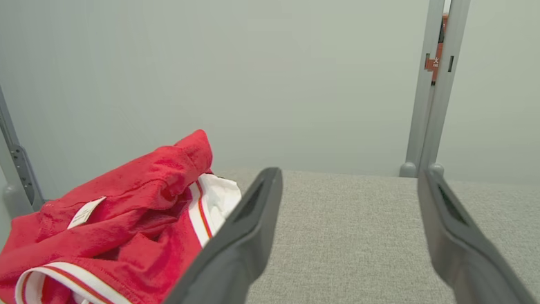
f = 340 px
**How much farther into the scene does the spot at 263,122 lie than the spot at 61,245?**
50.1 cm.

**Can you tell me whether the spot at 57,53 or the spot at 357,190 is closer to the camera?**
The spot at 357,190 is the nearer one.

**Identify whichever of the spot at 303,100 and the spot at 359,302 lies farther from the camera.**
The spot at 303,100, I'd say.

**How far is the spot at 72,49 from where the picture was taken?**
Depth: 82.1 cm.

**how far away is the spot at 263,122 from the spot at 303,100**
10.9 cm or so.

